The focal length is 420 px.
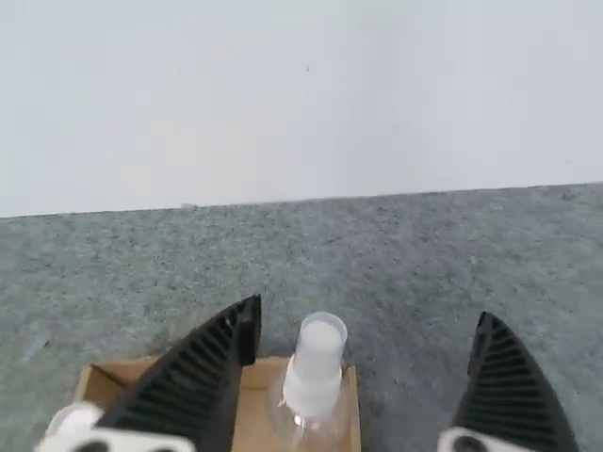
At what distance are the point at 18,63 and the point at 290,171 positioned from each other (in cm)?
28.1

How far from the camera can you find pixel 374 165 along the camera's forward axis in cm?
50.9

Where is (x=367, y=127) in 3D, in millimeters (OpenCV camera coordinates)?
(64, -109, 468)

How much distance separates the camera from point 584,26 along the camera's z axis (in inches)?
15.13

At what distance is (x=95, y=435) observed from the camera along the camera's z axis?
7.4 cm

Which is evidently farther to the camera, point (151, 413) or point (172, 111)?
point (172, 111)

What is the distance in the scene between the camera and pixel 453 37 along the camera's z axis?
38.2cm

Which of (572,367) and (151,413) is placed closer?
(151,413)

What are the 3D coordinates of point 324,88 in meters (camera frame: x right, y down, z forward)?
(0.015, -0.137, 0.421)

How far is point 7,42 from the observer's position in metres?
0.345

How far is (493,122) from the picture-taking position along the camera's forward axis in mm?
462

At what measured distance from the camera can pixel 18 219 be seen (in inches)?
18.96

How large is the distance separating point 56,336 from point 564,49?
551 millimetres

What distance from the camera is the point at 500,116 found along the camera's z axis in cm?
45.7

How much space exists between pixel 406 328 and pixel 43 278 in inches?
14.49

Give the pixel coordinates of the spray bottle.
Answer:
(315,363)

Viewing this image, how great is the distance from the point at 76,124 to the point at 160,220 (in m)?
0.128
